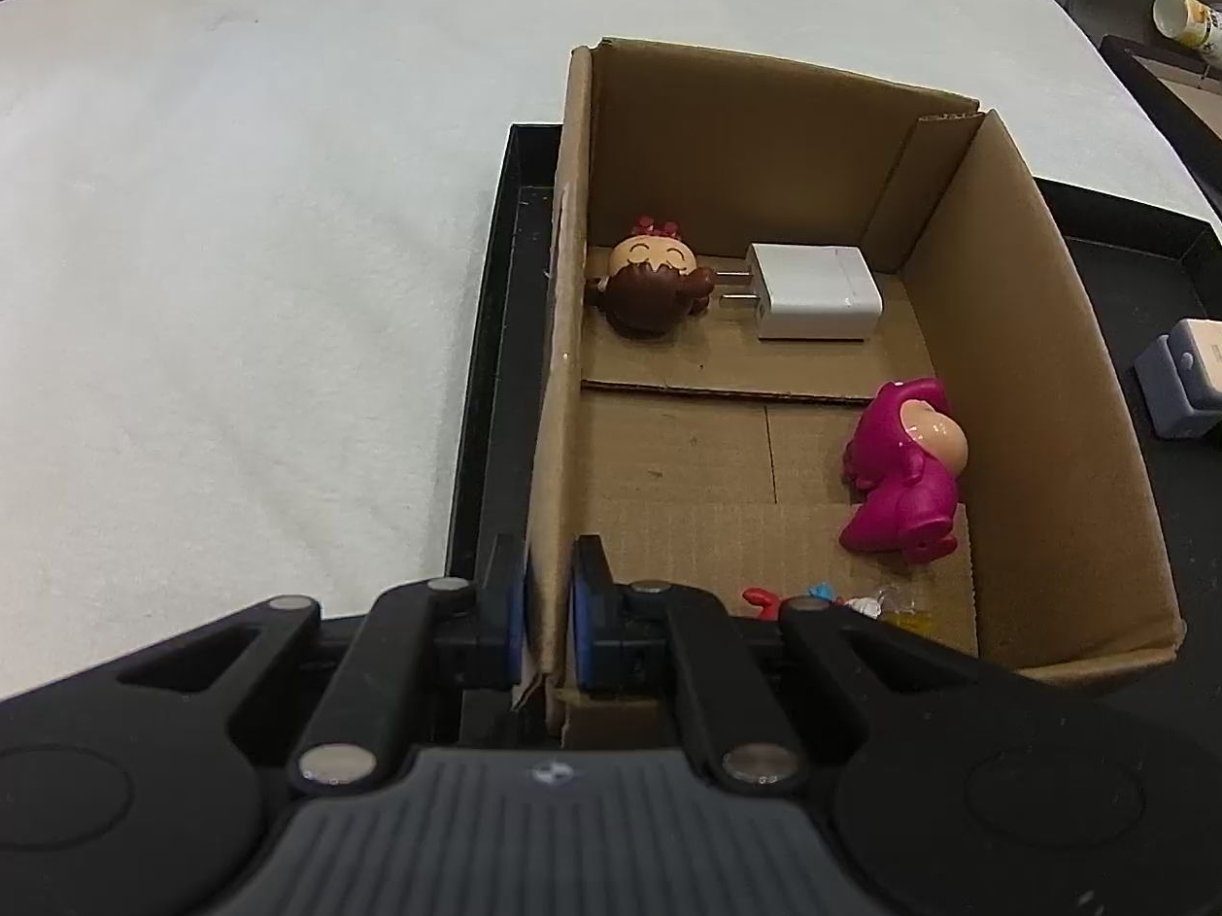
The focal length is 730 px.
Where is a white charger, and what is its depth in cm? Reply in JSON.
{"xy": [813, 289], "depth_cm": 24.9}
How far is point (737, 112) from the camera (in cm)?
22.9
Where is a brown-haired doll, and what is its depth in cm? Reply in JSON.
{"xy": [652, 286], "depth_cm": 24.4}
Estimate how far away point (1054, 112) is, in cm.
38.8
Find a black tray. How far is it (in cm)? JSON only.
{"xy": [1159, 267], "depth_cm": 30.4}
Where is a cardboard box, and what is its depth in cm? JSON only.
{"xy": [695, 448], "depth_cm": 23.8}
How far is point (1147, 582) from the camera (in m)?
0.127
